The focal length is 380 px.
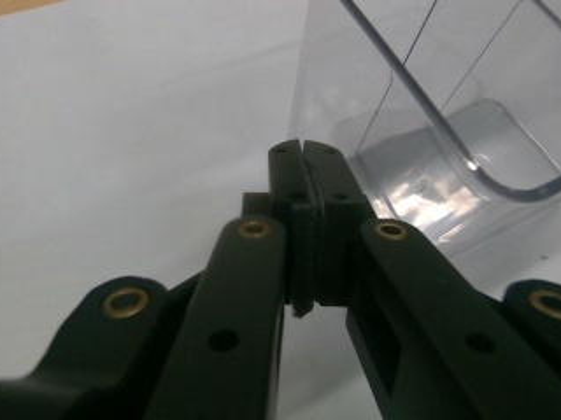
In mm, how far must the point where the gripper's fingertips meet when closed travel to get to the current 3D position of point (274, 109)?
86

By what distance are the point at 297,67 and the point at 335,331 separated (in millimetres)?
129

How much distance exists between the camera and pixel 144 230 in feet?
0.499

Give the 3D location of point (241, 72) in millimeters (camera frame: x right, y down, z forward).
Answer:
(-20, -69, 189)

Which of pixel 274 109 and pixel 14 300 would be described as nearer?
pixel 14 300

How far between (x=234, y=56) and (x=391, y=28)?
9.1 cm

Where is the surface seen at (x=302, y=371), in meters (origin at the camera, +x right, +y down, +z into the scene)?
(0.008, 0.058, 0.136)

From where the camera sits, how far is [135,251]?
14.8 cm

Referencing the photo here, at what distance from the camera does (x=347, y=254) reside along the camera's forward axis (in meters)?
0.087

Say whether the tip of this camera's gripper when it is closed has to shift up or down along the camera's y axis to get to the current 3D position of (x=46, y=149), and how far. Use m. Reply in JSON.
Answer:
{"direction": "up", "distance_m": 0.022}

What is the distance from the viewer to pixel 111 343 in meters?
0.055

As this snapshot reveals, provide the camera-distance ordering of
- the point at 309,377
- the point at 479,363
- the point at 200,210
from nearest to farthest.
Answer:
the point at 479,363 < the point at 309,377 < the point at 200,210

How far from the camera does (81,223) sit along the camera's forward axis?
151mm

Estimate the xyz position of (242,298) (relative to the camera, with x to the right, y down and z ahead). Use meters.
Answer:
(-0.006, 0.014, 0.062)

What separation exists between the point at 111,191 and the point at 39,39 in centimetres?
9.7

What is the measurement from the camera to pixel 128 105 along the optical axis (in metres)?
0.176

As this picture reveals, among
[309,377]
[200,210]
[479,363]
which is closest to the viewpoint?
[479,363]

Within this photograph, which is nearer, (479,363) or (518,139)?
(479,363)

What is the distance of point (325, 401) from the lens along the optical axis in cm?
13.2

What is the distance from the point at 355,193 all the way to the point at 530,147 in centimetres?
14.8

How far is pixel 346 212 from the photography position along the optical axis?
0.087 m

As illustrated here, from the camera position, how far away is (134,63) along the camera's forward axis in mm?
186

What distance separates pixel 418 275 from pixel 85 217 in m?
0.134

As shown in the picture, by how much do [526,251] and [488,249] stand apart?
0.017 metres

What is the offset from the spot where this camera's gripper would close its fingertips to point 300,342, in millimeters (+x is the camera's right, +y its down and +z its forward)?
(4, 53, 32)

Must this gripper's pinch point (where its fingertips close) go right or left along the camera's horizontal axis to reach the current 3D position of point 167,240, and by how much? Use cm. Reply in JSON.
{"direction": "left", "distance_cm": 4.8}

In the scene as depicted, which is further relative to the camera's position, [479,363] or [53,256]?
[53,256]
